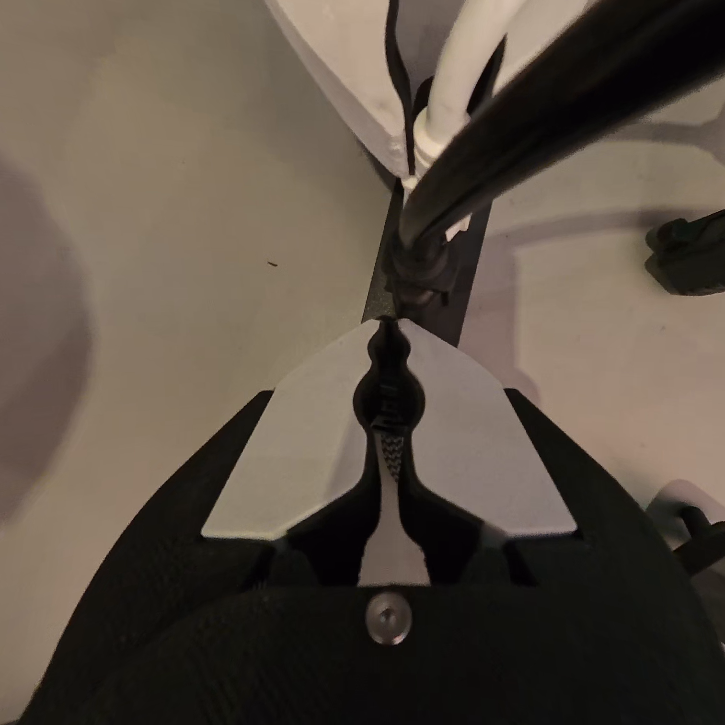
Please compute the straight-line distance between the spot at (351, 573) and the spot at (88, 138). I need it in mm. roughly 231 millimetres
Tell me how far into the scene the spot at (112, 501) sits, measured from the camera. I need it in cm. roughly 18.9 centimetres
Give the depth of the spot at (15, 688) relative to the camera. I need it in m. roughly 0.196 metres
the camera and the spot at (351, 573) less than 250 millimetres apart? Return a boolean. true
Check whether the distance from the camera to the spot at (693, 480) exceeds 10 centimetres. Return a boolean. true
